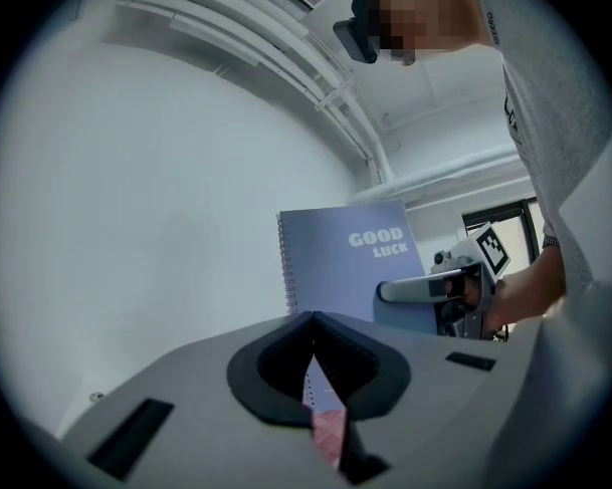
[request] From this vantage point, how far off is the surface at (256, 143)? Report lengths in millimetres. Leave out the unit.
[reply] 810
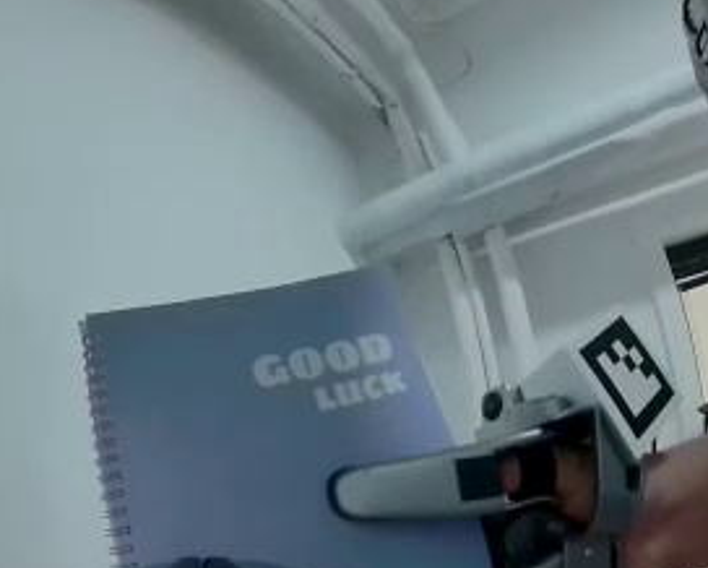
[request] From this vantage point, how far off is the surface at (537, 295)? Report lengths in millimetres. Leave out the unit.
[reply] 1573
